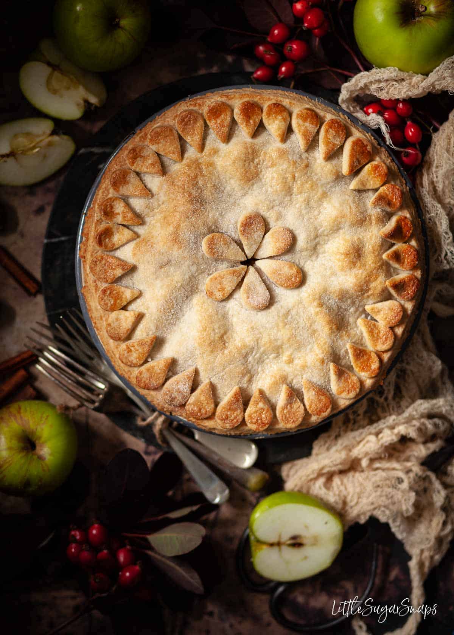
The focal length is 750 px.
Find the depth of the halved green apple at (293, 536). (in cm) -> 59.1
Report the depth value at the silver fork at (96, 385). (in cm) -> 58.0
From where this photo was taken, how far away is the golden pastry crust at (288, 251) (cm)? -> 52.4
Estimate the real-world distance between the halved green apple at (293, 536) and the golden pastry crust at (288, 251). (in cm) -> 23.0
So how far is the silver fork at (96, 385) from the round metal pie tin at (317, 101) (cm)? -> 27.1
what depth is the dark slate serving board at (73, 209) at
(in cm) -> 59.3
